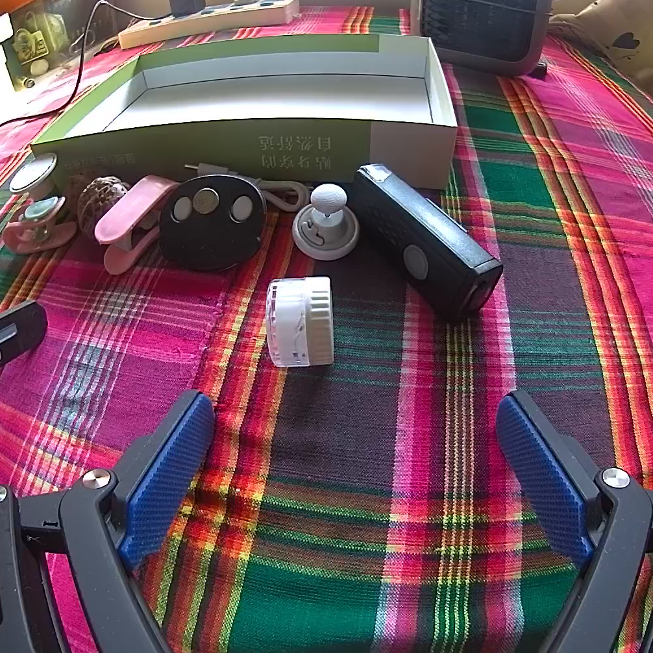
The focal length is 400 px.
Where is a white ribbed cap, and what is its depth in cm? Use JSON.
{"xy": [300, 322], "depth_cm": 11.2}
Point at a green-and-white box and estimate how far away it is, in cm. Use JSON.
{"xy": [250, 139], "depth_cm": 17.0}
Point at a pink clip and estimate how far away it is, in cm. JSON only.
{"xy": [130, 223], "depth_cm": 14.3}
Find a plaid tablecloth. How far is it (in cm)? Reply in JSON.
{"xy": [581, 243], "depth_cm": 16.6}
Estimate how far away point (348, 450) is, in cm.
11.2
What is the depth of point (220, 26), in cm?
41.2
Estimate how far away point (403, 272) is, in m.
0.151
